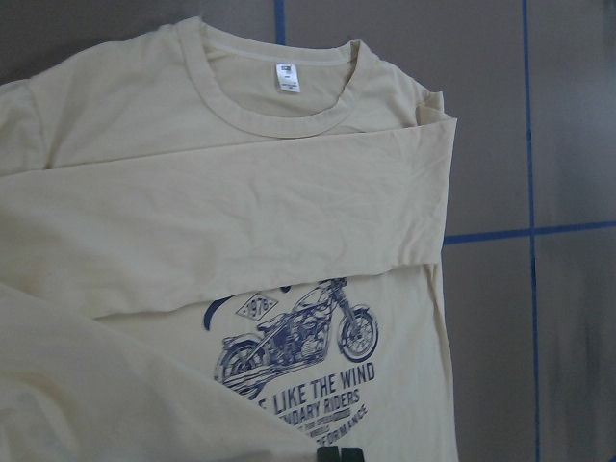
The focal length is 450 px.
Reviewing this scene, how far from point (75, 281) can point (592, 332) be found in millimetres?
759

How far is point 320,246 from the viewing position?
0.409 meters

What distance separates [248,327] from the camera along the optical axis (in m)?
0.372

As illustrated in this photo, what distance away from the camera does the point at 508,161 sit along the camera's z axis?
23.41 inches

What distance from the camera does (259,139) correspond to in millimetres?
380

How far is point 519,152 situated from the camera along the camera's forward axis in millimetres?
608

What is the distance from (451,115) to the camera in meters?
0.529

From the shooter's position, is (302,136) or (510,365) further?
(510,365)

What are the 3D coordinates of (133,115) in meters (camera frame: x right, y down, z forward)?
(-0.126, -0.085, 0.322)

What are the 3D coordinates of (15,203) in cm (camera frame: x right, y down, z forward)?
(-18.3, -1.9, 27.9)

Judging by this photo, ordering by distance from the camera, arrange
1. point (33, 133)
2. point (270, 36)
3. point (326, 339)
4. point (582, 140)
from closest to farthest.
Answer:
point (33, 133) → point (270, 36) → point (326, 339) → point (582, 140)

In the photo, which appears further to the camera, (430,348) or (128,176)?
(430,348)

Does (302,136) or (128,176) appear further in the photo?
(302,136)

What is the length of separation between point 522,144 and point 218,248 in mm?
467

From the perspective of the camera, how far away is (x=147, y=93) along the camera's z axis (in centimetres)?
32.8

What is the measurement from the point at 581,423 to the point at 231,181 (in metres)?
0.684

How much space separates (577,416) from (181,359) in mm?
648

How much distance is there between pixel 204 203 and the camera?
0.350 metres

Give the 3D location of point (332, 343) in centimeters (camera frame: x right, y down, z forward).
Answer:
(2.3, 10.3, 42.1)

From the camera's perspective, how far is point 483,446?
554 mm

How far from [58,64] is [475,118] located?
0.457 meters

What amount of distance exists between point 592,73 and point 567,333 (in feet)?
1.407

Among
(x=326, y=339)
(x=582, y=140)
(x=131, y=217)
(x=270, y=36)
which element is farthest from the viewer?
(x=582, y=140)
